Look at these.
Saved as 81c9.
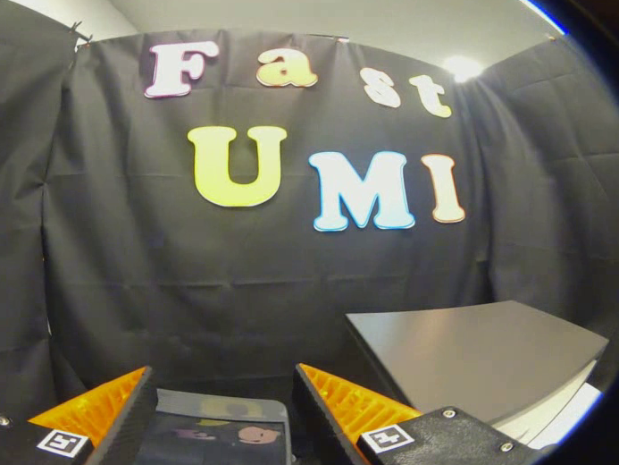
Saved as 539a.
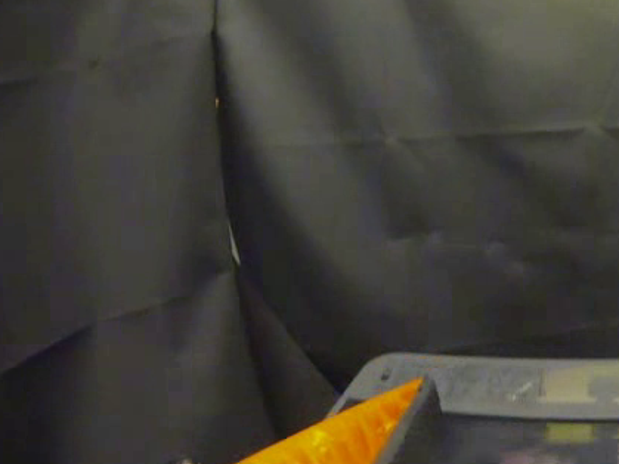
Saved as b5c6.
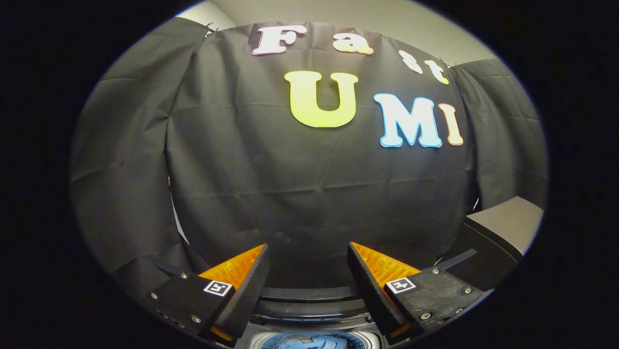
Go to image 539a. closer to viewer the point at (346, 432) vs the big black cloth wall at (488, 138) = the point at (346, 432)
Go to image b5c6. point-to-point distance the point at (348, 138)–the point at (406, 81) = 53.0 cm
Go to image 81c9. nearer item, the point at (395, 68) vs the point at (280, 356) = the point at (280, 356)
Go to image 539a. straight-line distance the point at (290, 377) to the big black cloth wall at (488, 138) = 55.9 cm
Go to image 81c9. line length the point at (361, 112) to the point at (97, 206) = 100.1 cm
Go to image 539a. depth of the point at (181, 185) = 67.7 cm
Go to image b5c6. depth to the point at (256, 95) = 57.0 cm
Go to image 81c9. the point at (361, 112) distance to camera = 103.0 cm
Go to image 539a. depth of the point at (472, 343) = 78.5 cm
